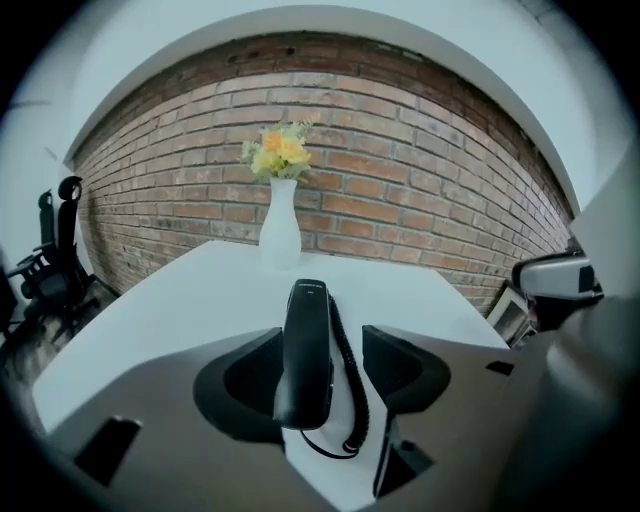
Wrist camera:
Identify the one closer to the camera: the spot at pixel (375, 183) or the spot at pixel (214, 238).
The spot at pixel (375, 183).
How far off is the spot at pixel (186, 258) from the spot at pixel (311, 116)? Use metres.
0.498 m.
How much distance lies between the spot at pixel (313, 149) and the spot at pixel (380, 274), point to point? Use metres.
0.380 m.
Let me check the distance from the spot at pixel (214, 238) to the spot at pixel (240, 158). Use metres.
0.273 m.
Say whether the spot at pixel (240, 158) is located less than 0.2 m from the camera that shot this. Answer yes or no.
No.
